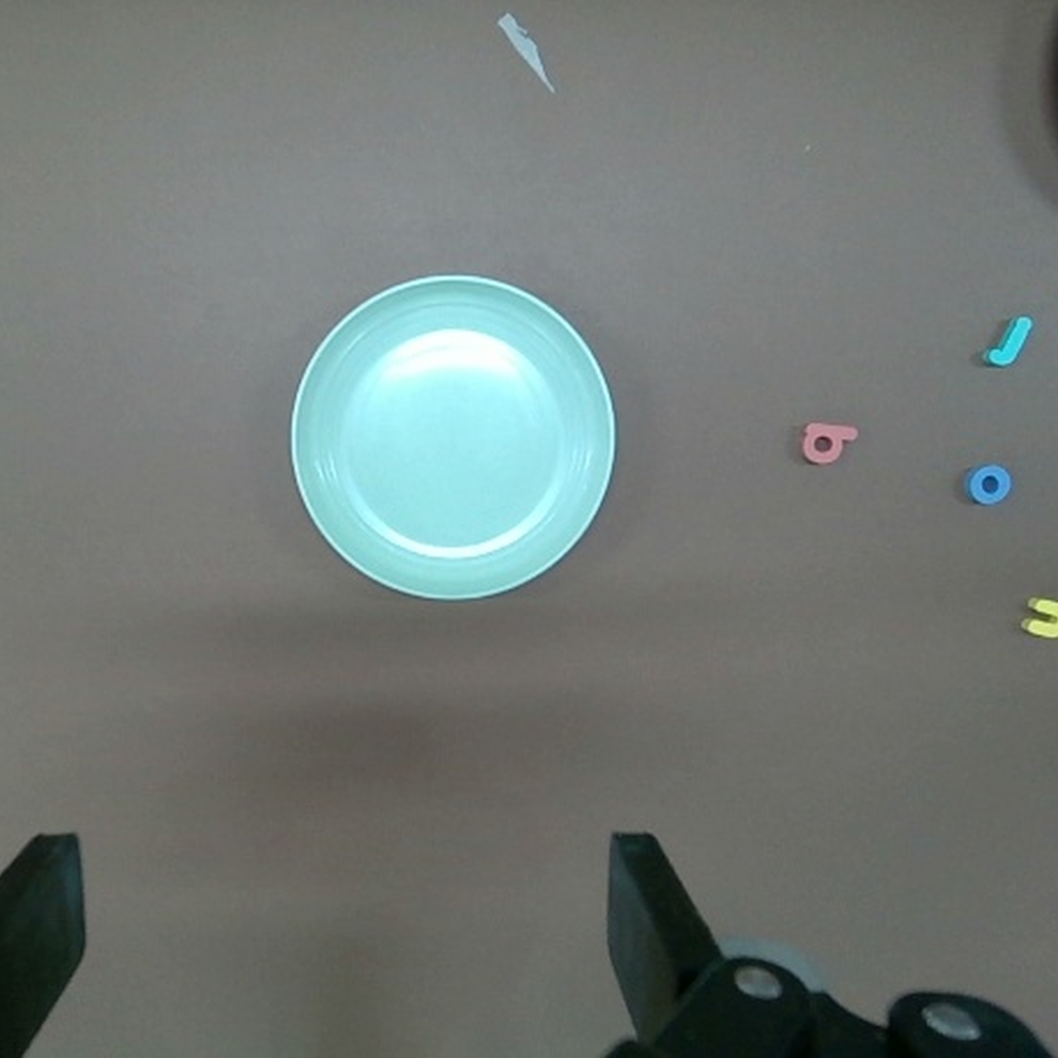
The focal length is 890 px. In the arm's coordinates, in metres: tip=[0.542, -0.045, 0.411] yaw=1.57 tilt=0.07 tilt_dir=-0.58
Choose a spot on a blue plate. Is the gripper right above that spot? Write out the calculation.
Blue plate: at (451, 426)
Spot straight below the gripper: (415, 516)
Error right in the image ≈ 0.024 m
Error up in the image ≈ 0.057 m
Image right, in the arm's axes = (cos(yaw), sin(yaw)) = (cos(1.57), sin(1.57)) = (0.001, 1.000)
Image up, in the arm's axes = (-sin(yaw), cos(yaw)) = (-1.000, 0.001)
Move = error right × image right + error up × image up = 0.024 × (0.001, 1.000) + 0.057 × (-1.000, 0.001) = (-0.057, 0.024) m
Target = tip + move = (0.542, -0.045) + (-0.057, 0.024) = (0.485, -0.021) m
Length of the move = √((-0.057)² + 0.024²) = 0.062 m
Lined up (within 0.02 m)? 0.062 ≥ 0.02, so no
